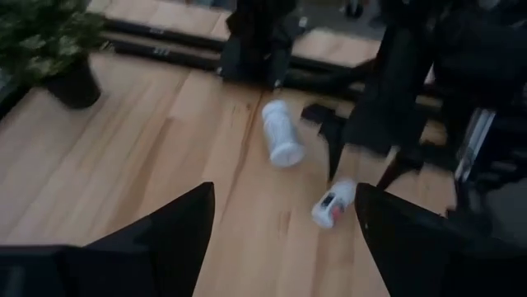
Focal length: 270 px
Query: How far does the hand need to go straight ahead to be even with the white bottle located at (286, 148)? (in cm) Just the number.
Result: 25.5
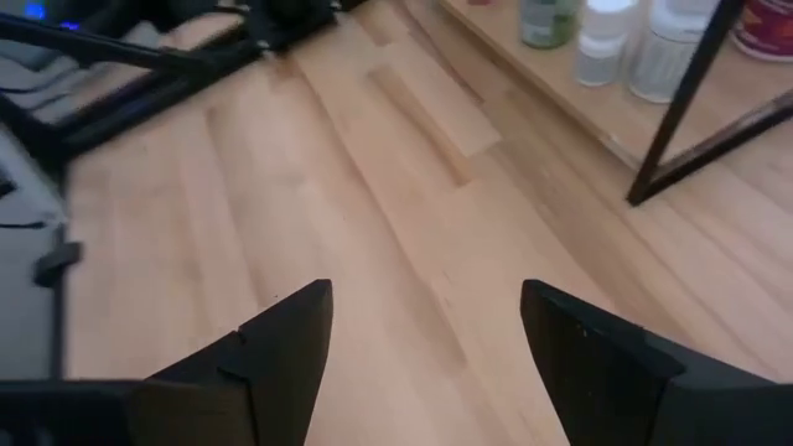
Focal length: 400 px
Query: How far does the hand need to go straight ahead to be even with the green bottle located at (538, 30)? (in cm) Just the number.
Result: 29.3
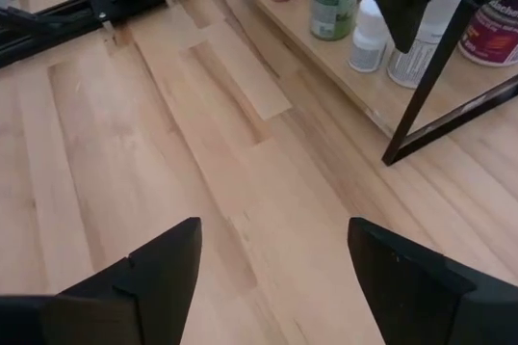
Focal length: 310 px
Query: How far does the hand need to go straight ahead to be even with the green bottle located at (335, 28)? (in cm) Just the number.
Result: 29.0
